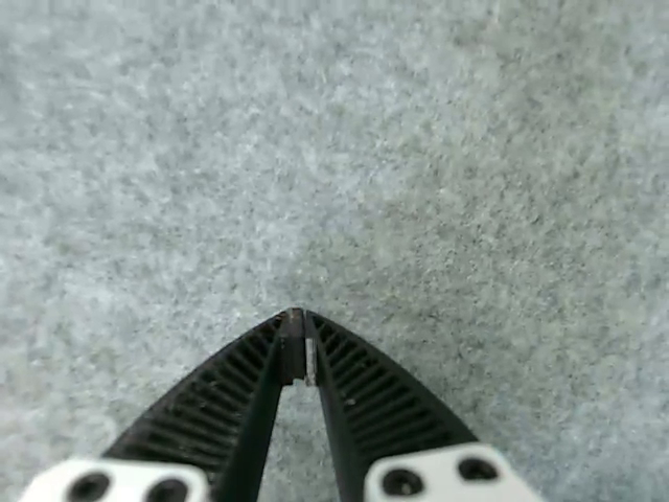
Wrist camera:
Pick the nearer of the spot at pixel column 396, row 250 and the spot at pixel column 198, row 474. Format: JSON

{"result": "spot at pixel column 198, row 474"}

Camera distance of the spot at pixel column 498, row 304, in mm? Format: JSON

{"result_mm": 140}

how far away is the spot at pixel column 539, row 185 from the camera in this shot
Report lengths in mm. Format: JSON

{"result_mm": 140}

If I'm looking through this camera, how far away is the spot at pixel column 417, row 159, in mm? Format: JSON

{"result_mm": 133}

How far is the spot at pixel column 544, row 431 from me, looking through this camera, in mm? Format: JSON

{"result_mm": 149}

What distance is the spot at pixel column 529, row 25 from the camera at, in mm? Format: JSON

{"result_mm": 131}

